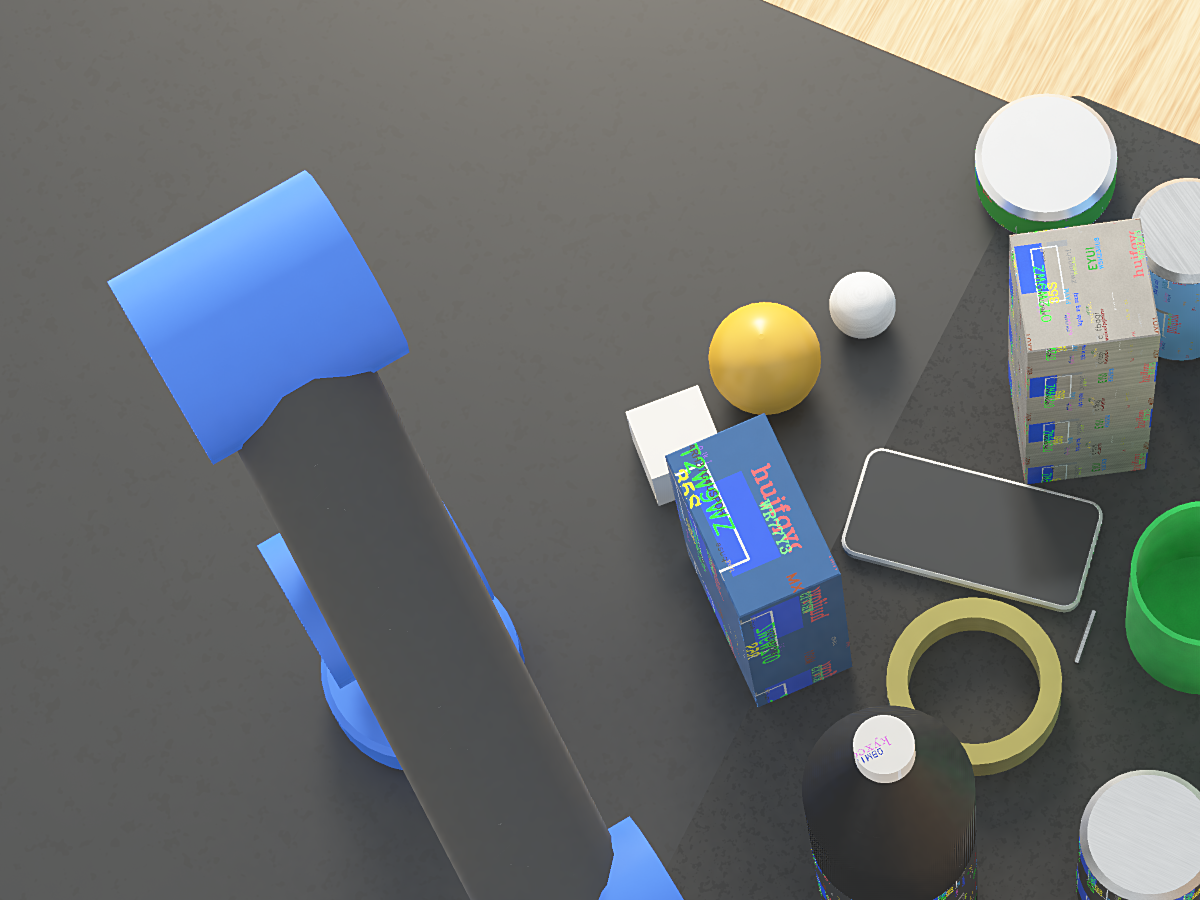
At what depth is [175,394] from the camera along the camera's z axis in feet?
4.87

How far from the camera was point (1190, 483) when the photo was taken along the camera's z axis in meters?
2.11

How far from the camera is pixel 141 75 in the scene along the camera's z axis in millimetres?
2285

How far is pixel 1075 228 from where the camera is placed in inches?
77.07

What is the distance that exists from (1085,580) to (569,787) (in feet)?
1.97

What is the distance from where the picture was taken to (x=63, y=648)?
7.054 feet

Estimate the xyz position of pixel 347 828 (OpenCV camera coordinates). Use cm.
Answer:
(-14.7, 22.0, 209.2)

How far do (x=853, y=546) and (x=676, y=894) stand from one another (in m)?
0.56

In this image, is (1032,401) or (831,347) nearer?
(1032,401)

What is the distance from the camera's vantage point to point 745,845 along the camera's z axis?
2062 mm

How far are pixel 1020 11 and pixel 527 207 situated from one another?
85.6 centimetres

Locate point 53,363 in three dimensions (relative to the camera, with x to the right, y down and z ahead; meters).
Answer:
(-0.337, -0.053, 2.218)

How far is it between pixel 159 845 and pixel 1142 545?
0.59 meters

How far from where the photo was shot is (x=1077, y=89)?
292.5 centimetres

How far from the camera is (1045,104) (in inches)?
85.54

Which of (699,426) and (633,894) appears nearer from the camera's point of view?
(633,894)
